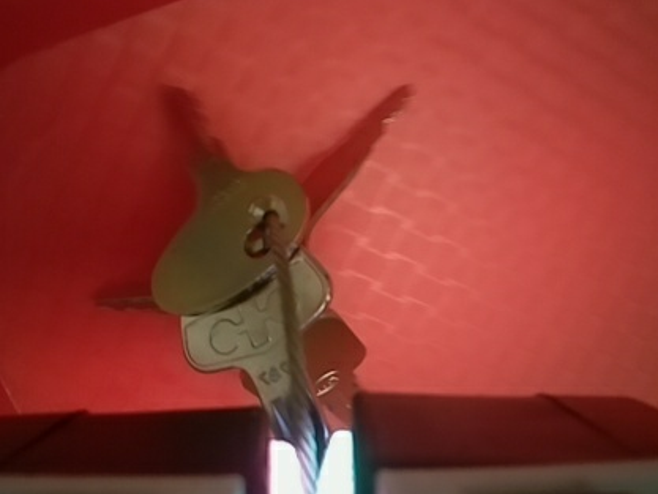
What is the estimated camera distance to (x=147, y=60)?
4.62 inches

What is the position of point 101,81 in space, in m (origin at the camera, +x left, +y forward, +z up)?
(0.052, 0.116, 0.038)

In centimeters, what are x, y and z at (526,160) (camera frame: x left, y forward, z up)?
(-5.4, 14.5, 2.4)

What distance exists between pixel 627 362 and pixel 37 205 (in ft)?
0.580

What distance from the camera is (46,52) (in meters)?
0.112

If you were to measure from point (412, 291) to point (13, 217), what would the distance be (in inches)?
4.03

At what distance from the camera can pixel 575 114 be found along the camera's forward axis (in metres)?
0.147

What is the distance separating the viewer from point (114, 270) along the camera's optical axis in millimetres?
124

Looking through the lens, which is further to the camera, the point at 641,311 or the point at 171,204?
the point at 641,311

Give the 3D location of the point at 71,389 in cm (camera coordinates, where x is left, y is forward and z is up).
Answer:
(6.5, 12.5, -3.6)

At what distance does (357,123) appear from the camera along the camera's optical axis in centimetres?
13.2

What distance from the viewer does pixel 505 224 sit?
14.7cm

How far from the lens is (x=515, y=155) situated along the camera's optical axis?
144 mm

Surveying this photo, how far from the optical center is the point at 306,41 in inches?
4.94

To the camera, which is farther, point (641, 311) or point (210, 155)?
point (641, 311)

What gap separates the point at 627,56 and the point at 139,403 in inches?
6.45

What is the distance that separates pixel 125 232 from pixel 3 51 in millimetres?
49

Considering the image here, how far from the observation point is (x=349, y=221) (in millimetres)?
136

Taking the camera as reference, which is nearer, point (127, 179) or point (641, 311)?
point (127, 179)

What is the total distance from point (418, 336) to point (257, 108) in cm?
7.5

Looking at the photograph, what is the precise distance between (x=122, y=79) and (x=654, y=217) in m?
0.155
